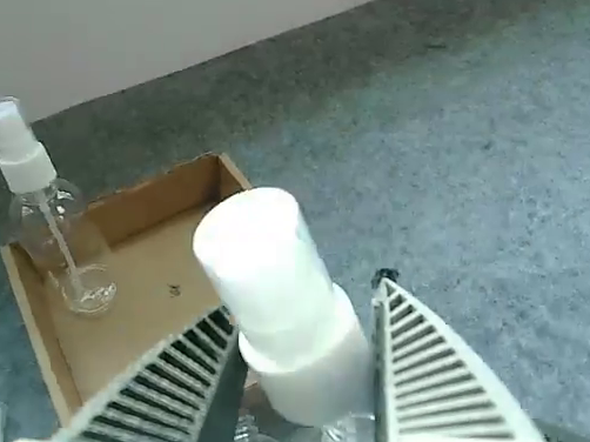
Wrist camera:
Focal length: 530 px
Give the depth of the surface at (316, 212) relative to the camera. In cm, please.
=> 39
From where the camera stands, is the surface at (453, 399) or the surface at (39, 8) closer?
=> surface at (453, 399)
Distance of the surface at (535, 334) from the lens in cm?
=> 33
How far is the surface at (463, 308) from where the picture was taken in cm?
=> 34
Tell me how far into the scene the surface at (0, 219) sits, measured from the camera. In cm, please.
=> 38
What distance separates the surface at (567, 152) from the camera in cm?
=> 43
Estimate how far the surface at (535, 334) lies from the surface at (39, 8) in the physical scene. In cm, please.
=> 41
